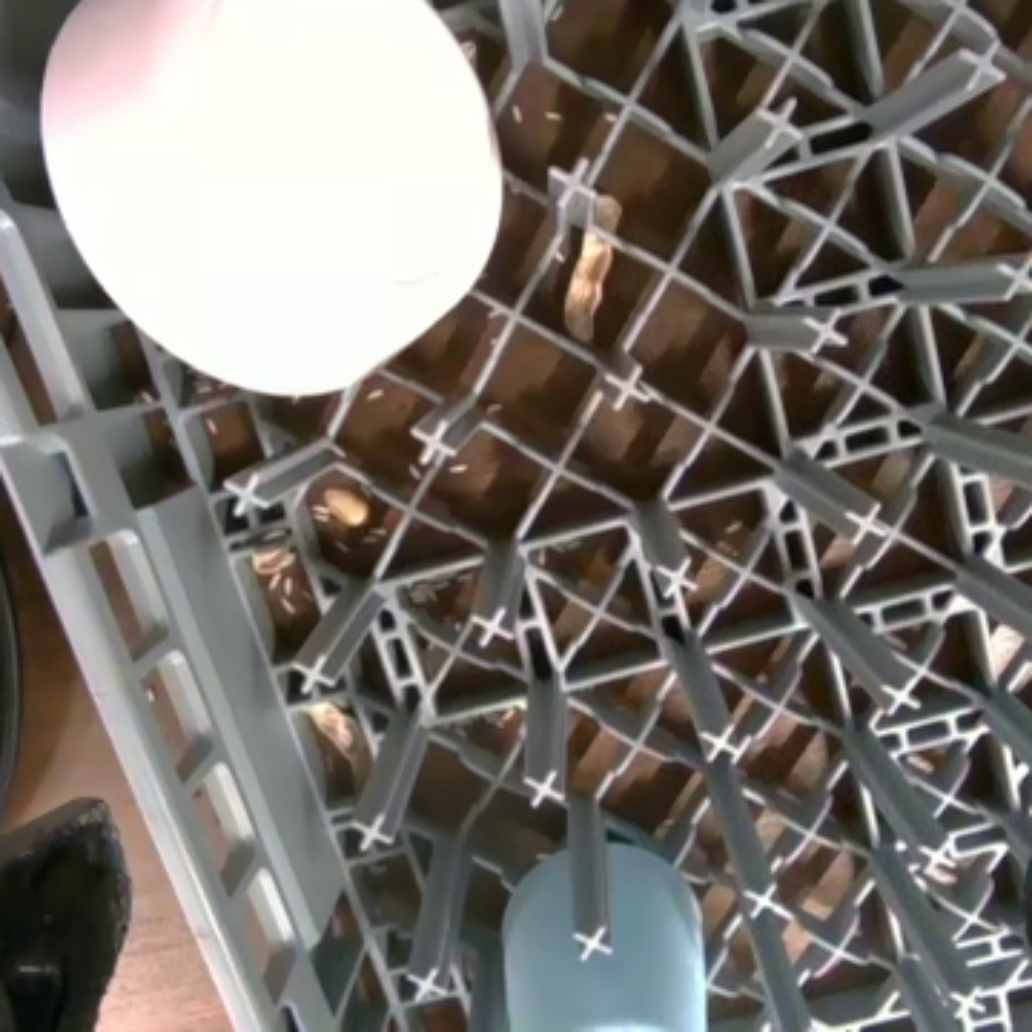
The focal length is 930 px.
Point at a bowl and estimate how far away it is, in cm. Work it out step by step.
Location: (273, 173)
Endpoints: (55, 199), (503, 199)
Size in the image = 503 − 55 = 448 px
Real size ≈ 11.2 cm
Depth = focal length × real size / size in the image = 930 × 11.2 / 448 = 23.2 cm
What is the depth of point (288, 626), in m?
0.35
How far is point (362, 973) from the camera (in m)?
0.36
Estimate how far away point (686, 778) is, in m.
0.36
